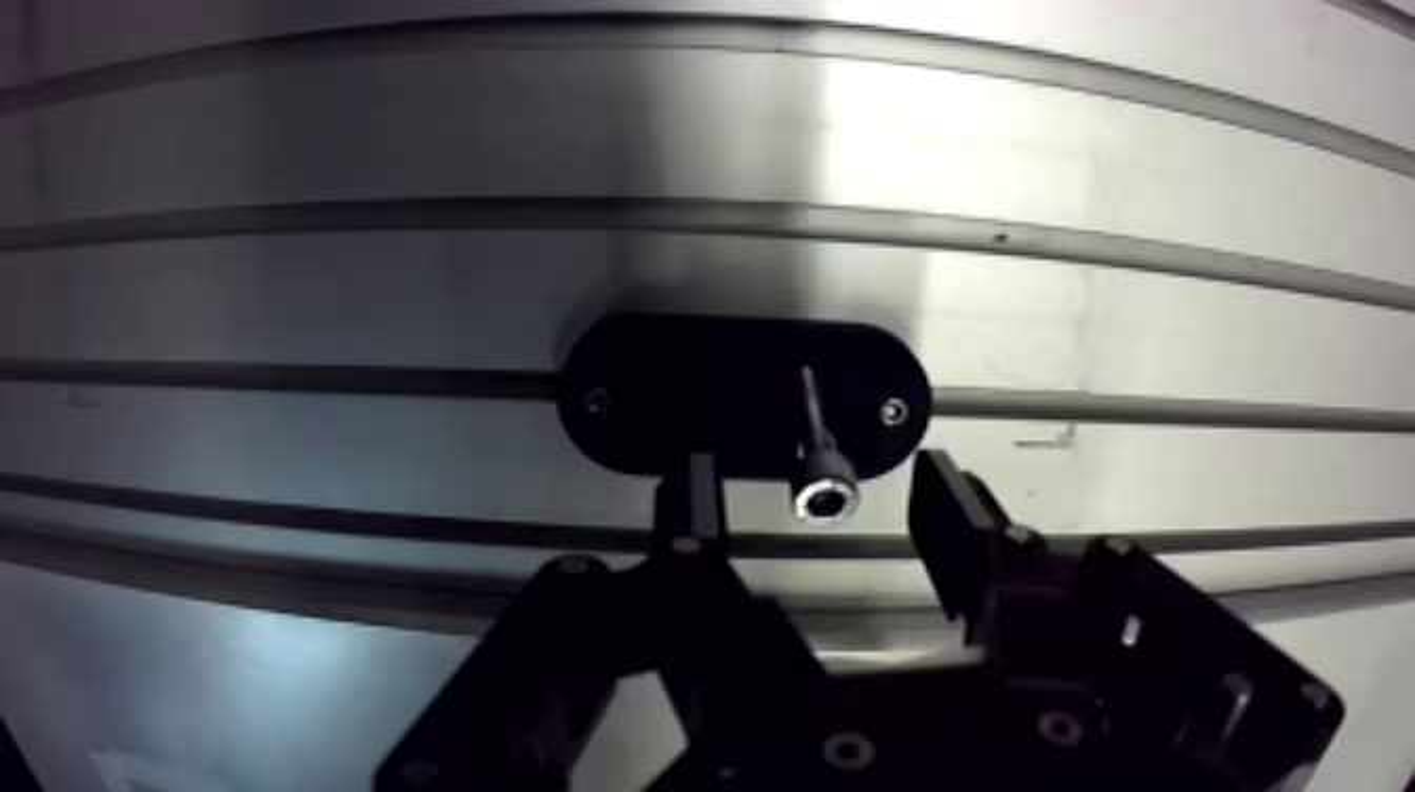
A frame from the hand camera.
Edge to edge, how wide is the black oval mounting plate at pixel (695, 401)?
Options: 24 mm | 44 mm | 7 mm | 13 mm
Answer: 44 mm
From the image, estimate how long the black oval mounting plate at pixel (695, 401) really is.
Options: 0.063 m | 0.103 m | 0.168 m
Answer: 0.103 m
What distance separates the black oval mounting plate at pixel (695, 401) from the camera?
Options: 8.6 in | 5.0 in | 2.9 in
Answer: 8.6 in
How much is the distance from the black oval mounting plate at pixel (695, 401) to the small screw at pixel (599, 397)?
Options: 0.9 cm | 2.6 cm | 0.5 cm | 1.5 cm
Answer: 2.6 cm
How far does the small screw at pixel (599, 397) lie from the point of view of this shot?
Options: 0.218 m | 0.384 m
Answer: 0.218 m
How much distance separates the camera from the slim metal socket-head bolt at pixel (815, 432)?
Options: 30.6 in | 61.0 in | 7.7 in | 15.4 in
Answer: 7.7 in
